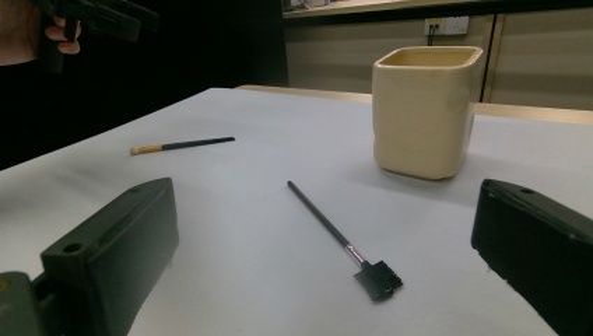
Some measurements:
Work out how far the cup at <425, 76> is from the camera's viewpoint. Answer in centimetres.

~24.3 centimetres

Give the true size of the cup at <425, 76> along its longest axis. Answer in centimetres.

~13.4 centimetres

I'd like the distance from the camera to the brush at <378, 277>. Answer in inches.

~8.1 inches

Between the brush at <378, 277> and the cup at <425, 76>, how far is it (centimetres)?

~16.1 centimetres

